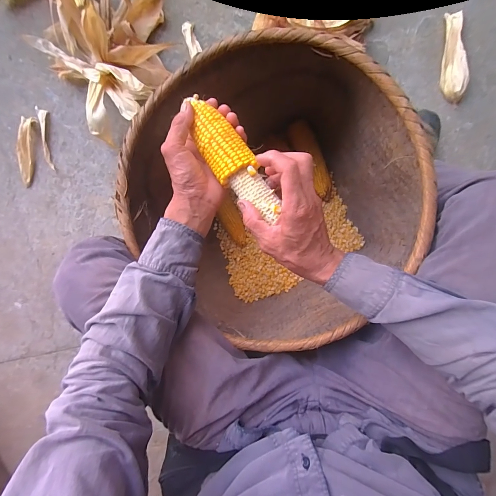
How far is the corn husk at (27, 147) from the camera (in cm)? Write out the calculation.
Edges: (30, 117), (26, 187)
True size ≈ 22.1 cm
Size in pixels = √((30 - 26)² + (187 - 117)²) = 70 px
Focal length ≈ 270 px
Depth = focal length · true size / size in pixels = 270 · 22.1 / 70 = 85.2 cm
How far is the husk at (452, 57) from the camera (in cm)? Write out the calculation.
Edges: (460, 10), (454, 104)
True size ≈ 24.1 cm
Size in pixels = √((460 - 454)² + (104 - 10)²) = 94 px
Depth = focal length · true size / size in pixels = 270 · 24.1 / 94 = 69.2 cm
